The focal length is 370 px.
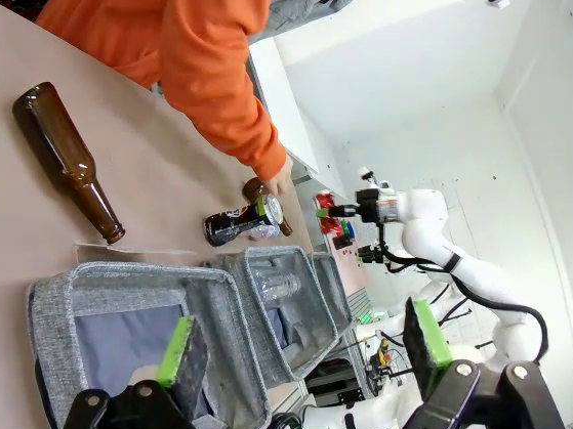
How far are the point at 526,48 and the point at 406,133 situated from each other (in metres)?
1.49

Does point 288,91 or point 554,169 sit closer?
point 288,91

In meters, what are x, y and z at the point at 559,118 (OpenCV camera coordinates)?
(2.191, -0.782, 2.358)

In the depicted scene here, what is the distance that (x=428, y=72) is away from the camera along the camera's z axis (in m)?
2.65

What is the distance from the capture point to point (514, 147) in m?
3.13

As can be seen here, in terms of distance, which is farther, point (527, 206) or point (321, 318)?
point (527, 206)

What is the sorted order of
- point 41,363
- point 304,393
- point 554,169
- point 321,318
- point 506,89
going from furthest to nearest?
point 506,89 > point 554,169 > point 304,393 > point 321,318 > point 41,363

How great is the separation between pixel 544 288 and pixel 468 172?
52.81 inches

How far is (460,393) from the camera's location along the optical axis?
7.8 centimetres

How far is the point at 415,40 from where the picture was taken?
2.25 m

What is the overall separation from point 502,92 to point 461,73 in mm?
708

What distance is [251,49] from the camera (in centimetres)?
147.2

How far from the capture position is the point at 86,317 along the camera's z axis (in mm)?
333

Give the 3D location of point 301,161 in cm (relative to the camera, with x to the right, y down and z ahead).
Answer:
(6.9, -24.1, 166.9)

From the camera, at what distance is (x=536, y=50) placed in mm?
2287

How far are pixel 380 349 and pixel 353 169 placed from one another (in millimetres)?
2073

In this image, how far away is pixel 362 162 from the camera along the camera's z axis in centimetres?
370.4

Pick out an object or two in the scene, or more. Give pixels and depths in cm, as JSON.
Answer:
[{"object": "black can", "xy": [245, 222], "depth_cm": 61.7}]
